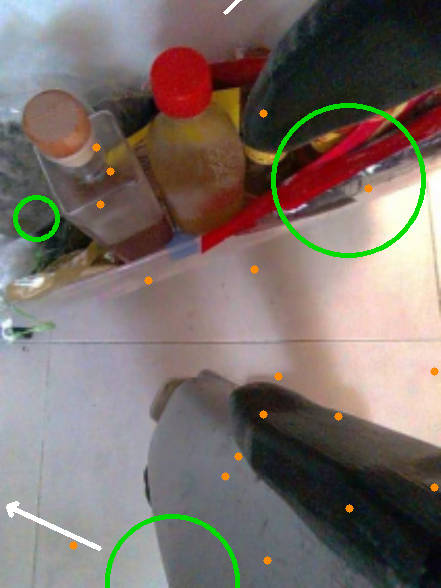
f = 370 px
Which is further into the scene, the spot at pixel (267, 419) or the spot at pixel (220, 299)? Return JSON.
{"value": "spot at pixel (220, 299)"}
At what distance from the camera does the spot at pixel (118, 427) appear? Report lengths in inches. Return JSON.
{"value_in": 21.4}
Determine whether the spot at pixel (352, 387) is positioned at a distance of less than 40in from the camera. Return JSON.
{"value": true}
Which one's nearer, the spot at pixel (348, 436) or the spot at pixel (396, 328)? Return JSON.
{"value": "spot at pixel (348, 436)"}
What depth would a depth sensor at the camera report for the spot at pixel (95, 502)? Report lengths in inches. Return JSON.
{"value_in": 20.7}
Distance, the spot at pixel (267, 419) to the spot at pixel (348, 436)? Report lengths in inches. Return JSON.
{"value_in": 0.6}
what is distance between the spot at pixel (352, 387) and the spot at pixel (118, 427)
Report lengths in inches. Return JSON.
{"value_in": 13.7}
